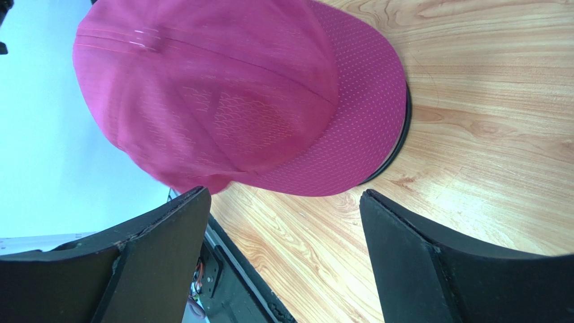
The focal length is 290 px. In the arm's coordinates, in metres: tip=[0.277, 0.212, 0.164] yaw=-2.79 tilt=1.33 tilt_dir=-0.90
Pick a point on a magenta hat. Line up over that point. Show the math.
Magenta hat: at (222, 101)
Going straight down, the gripper lands at: (430, 213)
Offset right in the image ≈ -0.028 m
Offset up in the image ≈ 0.057 m
Image right, in the arm's axes = (cos(yaw), sin(yaw)) = (cos(-2.79), sin(-2.79)) = (-0.939, -0.344)
Image up, in the arm's axes = (-sin(yaw), cos(yaw)) = (0.344, -0.939)
Move = offset right · image right + offset up · image up = -0.028 · (-0.939, -0.344) + 0.057 · (0.344, -0.939) = (0.046, -0.044) m
New position = tip + move = (0.277, 0.212) + (0.046, -0.044) = (0.323, 0.168) m
Length of the move = √(0.046² + (-0.044)²) = 0.064 m
Lined up before moving (within 0.02 m)? 0.064 ≥ 0.02, so no
